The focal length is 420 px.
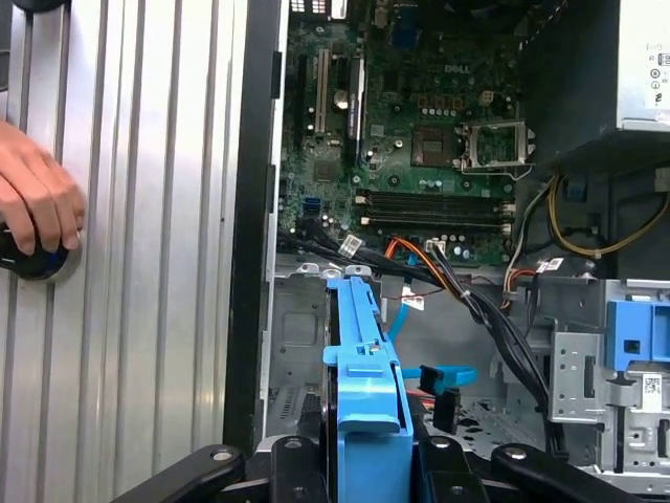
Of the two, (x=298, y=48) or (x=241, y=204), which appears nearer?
(x=241, y=204)

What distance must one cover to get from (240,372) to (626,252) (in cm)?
38.0

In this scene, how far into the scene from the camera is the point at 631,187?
40.7cm

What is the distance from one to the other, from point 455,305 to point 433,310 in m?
0.02

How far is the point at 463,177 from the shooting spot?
1.393 ft

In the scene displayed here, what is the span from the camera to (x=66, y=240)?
407 millimetres

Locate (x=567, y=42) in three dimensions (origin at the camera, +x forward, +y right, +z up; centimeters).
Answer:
(35.2, 20.2, 18.3)

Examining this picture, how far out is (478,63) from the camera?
42.8 cm

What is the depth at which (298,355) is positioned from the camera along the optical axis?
1.406 feet

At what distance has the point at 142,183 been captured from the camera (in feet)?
1.44

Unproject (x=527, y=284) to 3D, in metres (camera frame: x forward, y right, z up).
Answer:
(0.381, 0.179, -0.026)

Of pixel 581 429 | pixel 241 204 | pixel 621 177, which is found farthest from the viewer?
pixel 621 177

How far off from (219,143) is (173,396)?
0.892ft

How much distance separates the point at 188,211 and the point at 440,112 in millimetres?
280

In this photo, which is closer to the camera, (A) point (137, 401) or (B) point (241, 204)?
(B) point (241, 204)

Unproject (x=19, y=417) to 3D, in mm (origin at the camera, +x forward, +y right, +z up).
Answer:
(430, -328, -169)

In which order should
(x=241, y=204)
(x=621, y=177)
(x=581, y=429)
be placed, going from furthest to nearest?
(x=621, y=177) > (x=581, y=429) > (x=241, y=204)

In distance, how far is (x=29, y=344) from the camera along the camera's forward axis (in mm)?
433

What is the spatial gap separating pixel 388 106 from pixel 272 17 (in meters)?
0.18

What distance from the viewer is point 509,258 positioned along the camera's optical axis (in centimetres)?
42.1

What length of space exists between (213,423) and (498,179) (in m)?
0.39

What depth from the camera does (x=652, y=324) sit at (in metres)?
0.27

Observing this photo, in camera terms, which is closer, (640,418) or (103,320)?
(640,418)
